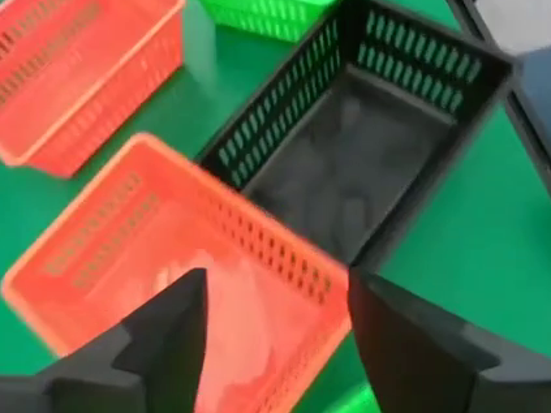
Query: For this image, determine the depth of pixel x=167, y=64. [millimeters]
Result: 297 mm
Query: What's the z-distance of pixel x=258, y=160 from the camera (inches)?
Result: 10.8 in
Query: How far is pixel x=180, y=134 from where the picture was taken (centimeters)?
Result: 29.9 cm
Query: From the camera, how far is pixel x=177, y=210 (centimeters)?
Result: 27.3 cm
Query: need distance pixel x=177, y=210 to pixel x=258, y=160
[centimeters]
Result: 6.2 cm
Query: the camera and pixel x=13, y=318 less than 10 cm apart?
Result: no
